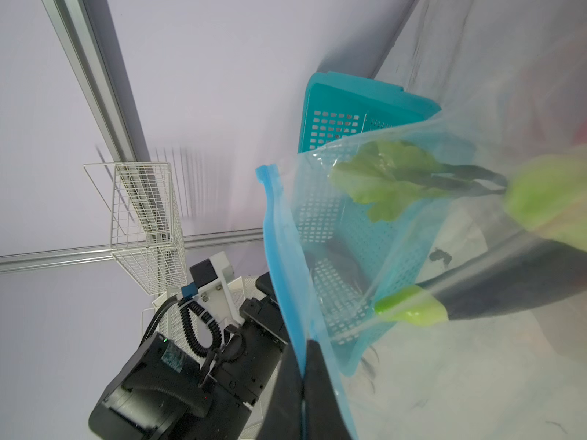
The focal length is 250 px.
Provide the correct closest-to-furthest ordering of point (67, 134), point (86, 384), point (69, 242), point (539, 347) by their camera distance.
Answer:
1. point (539, 347)
2. point (67, 134)
3. point (86, 384)
4. point (69, 242)

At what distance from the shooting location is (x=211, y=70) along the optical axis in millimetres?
350

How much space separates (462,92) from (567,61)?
84 millimetres

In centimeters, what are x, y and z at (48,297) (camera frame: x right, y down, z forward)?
(-61.2, 18.0, 63.9)

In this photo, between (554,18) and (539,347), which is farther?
(539,347)

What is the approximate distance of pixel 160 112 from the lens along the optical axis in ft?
1.276

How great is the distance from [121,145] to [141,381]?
13.10 inches

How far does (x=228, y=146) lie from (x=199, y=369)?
1.211ft

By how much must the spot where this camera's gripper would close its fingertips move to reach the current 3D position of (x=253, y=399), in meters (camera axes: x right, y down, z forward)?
(-0.040, 0.114, 0.149)

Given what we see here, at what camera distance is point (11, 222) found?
0.523 metres

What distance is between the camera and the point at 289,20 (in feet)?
1.035

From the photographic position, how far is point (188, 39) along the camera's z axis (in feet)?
1.009

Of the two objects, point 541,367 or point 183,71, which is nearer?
point 541,367

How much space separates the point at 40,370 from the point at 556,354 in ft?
2.961

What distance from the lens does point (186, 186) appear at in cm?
56.6

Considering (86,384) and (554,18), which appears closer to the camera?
(554,18)

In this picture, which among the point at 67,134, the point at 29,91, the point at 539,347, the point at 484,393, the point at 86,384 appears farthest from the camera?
the point at 86,384

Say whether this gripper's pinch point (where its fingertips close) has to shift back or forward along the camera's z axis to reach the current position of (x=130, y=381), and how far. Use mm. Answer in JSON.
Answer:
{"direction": "forward", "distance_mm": 101}

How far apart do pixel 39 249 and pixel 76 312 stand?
0.578ft

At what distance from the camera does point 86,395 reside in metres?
0.582

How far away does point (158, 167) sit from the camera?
446mm

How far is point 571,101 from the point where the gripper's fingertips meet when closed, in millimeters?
273

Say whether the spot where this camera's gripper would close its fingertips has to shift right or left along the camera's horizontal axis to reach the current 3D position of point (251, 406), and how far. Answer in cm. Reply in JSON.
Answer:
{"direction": "left", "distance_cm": 4.2}

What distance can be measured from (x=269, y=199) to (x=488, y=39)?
0.930ft

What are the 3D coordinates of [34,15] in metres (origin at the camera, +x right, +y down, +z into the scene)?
(-0.263, -0.194, 0.252)

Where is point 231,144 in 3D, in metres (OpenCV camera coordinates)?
(-0.122, -0.141, 0.487)

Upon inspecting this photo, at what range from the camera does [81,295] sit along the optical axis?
25.93 inches
